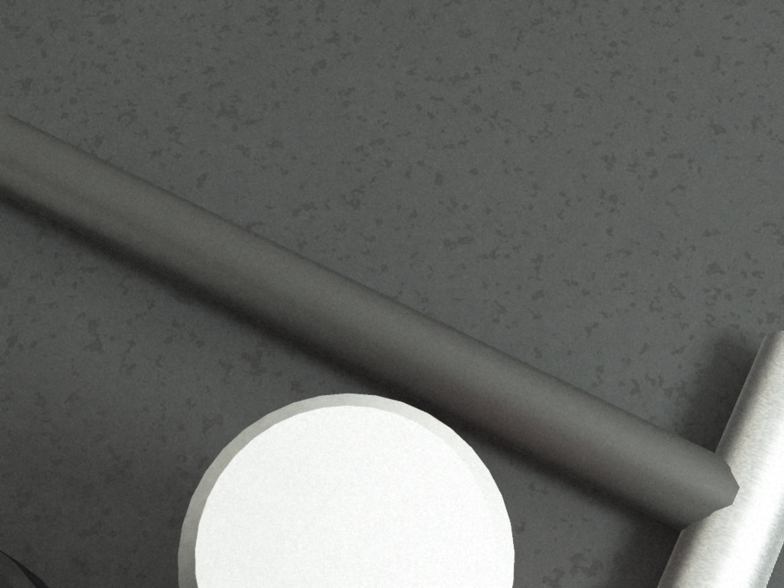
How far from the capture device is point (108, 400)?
36.8 cm

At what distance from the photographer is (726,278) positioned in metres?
0.384

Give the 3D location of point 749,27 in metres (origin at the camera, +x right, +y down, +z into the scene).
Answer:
(0.129, -0.096, 0.423)

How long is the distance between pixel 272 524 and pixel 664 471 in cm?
14.3

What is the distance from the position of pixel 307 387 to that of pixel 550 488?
0.081 metres

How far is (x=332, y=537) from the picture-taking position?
0.749ft

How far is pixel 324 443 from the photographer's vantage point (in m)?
0.236

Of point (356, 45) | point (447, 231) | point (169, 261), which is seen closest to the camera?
point (169, 261)

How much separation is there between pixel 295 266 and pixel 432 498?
142 mm

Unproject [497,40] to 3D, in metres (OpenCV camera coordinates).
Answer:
(0.038, -0.091, 0.422)

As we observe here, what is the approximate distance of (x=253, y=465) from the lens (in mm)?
234

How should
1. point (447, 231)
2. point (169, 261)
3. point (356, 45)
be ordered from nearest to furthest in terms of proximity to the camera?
point (169, 261), point (447, 231), point (356, 45)

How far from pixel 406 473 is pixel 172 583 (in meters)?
0.140

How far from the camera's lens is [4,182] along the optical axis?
377mm

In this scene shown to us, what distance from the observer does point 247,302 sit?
36.0 centimetres

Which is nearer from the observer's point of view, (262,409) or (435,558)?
(435,558)

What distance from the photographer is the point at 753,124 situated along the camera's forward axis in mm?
407

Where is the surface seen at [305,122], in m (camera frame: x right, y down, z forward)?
(-0.030, -0.060, 0.408)

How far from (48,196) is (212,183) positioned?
0.055 m

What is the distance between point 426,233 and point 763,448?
0.127 meters

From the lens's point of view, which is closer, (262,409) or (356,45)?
(262,409)

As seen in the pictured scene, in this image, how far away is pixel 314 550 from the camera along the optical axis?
227 millimetres

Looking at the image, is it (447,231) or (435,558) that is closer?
(435,558)
